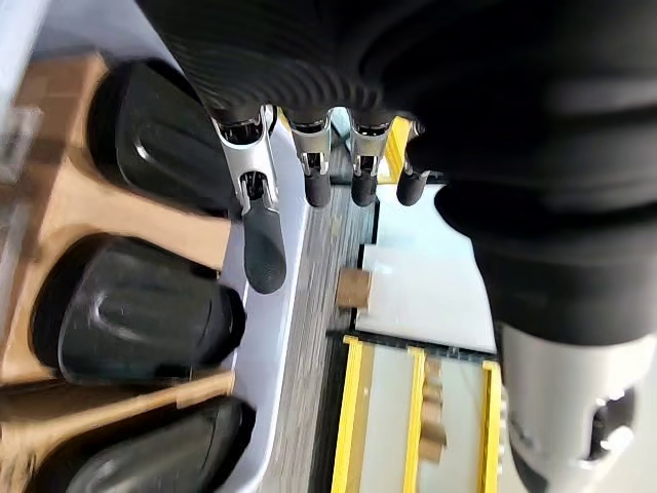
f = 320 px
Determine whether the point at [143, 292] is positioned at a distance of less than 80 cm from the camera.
Yep
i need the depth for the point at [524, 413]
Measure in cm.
7.0 cm
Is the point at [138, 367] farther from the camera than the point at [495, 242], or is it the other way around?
The point at [138, 367]
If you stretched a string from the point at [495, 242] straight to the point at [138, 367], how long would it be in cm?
38.8 cm
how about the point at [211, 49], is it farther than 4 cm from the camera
Yep
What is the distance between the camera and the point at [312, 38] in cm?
6.3 cm
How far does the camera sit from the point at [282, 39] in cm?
6.5 cm
